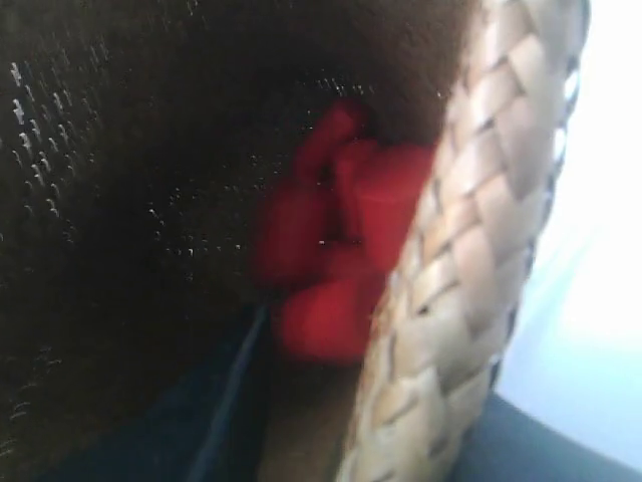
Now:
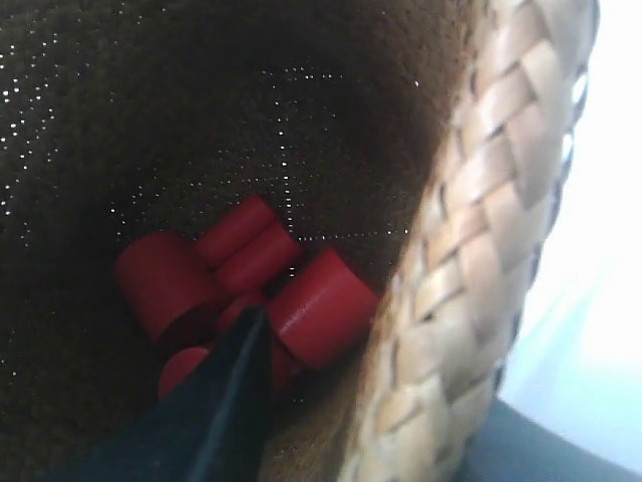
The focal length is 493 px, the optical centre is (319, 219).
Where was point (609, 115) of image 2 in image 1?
[581, 136]
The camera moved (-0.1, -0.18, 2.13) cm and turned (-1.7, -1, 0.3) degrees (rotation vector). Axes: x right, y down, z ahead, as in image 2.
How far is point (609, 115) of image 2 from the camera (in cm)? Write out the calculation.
Same point in image 1: (581, 136)
Lens distortion: small
Without the rotation = (581, 136) rotated by (1.7, 1, -0.3) degrees = (593, 119)
Parallax in x = 593 - 609 = -16 px
Pixels from centre = 593 - 319 = 274 px
Depth = (focal length * move right - pixels from centre * move ahead) / parallax = (493 * (-0.1) - 274 * 2.13) / (-16) = (-49.3 - 583.62) / (-16) = -632.92 / (-16) = 39.6 cm
